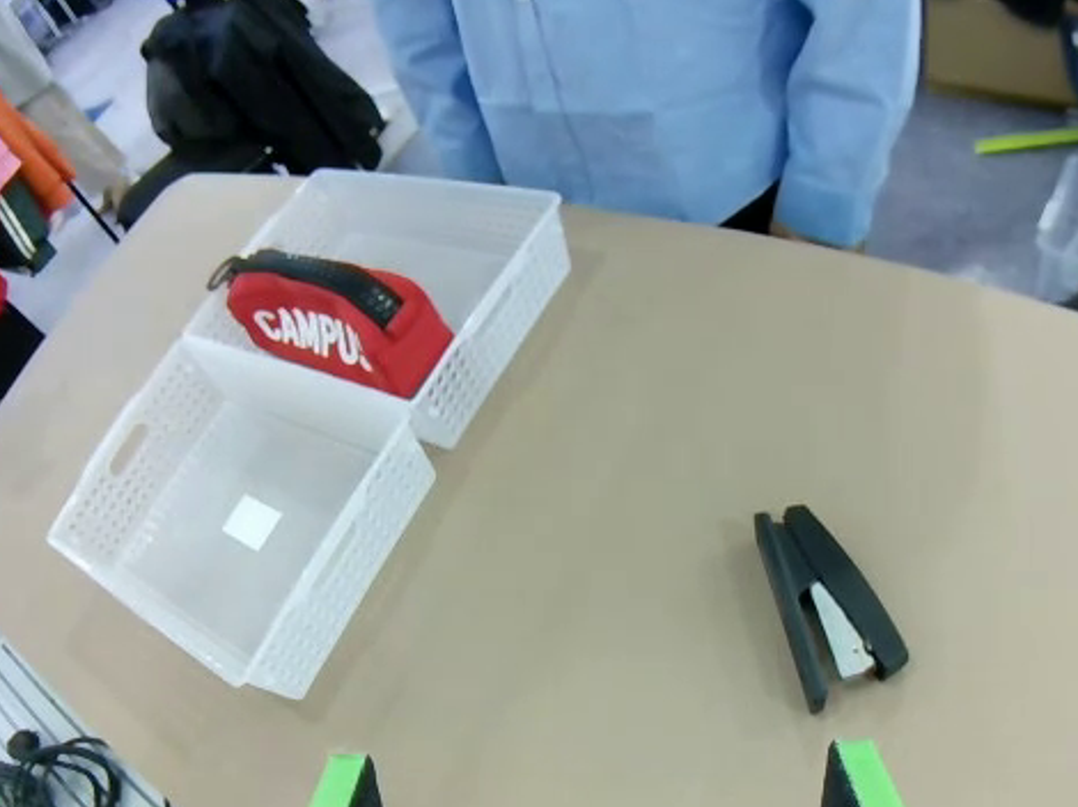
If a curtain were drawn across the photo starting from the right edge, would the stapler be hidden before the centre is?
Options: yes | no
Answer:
yes
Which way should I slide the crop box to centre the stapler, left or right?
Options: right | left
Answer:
right
